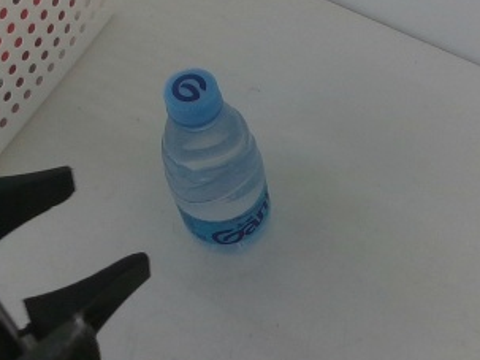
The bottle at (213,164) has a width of 60mm.
